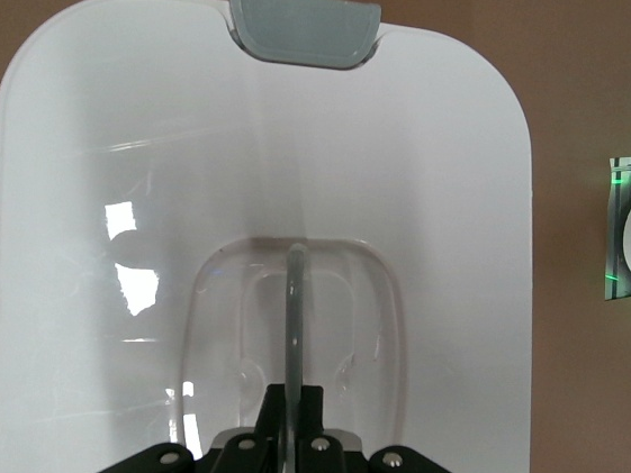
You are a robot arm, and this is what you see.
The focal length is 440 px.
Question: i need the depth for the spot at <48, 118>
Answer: 17.7 cm

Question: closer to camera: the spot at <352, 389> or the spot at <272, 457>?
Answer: the spot at <272, 457>

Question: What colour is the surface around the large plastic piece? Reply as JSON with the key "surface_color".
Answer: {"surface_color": "brown"}

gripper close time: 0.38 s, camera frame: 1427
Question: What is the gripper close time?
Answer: The gripper close time is 0.38 s.

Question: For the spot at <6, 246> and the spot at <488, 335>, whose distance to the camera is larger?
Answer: the spot at <488, 335>

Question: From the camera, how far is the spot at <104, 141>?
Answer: 18.6 cm

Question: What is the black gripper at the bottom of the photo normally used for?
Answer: It is used for grasping and holding objects.

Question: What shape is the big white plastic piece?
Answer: It is roughly rectangular with rounded corners.

